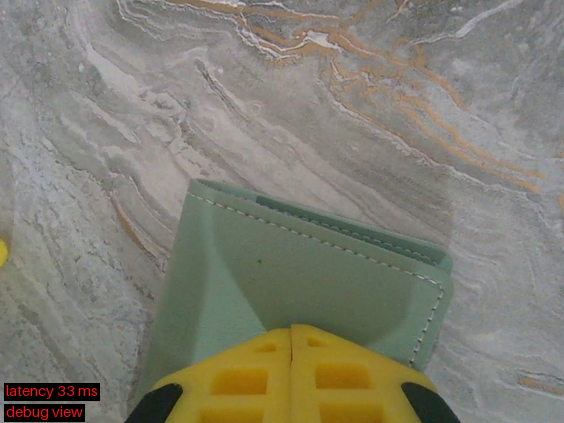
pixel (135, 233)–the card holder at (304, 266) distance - 6.4 centimeters
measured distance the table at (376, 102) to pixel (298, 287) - 5.6 centimeters
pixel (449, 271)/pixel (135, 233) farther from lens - pixel (135, 233)
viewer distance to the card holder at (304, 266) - 9.1 centimeters
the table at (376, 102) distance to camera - 10.0 centimeters
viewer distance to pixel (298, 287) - 9.2 centimeters
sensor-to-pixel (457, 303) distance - 9.6 centimeters
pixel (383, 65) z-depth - 9.9 centimeters
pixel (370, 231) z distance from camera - 9.6 centimeters
